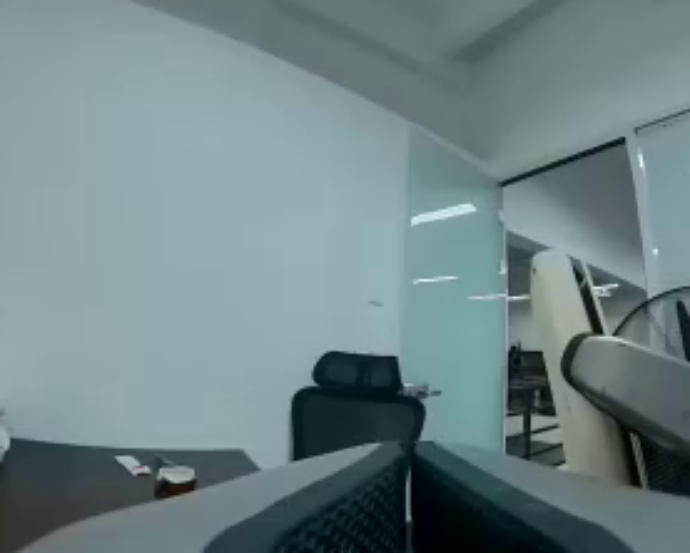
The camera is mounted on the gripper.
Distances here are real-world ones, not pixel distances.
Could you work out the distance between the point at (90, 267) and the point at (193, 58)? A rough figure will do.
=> 1.0 metres
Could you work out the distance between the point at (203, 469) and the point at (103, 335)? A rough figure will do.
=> 0.6 metres
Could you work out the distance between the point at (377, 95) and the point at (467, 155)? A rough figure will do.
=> 0.8 metres
